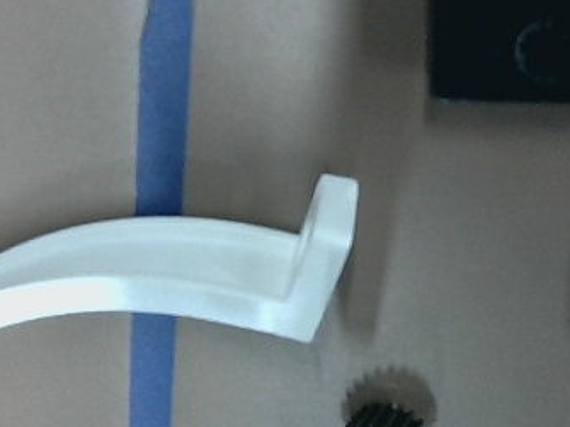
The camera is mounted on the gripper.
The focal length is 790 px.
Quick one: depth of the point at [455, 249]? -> 168 millimeters or so.
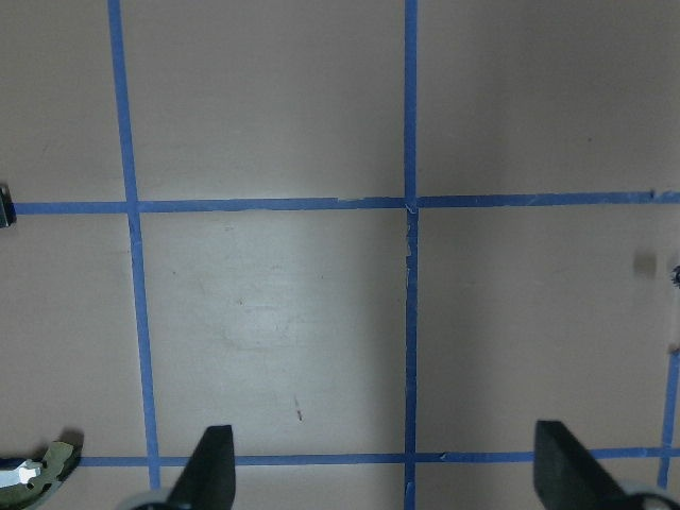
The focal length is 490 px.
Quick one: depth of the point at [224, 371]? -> 451 millimeters or so.
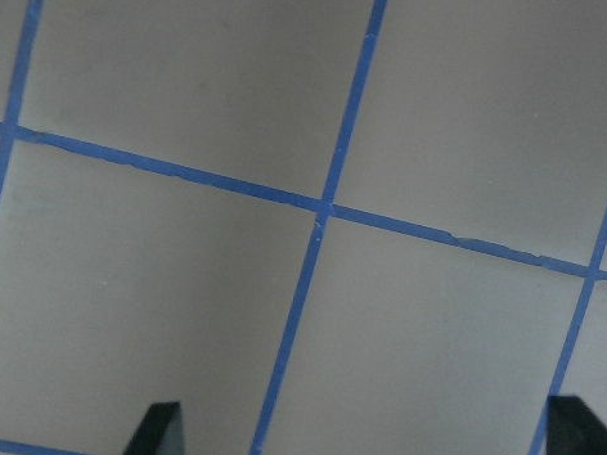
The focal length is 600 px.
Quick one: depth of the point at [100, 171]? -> 445 millimeters or so.
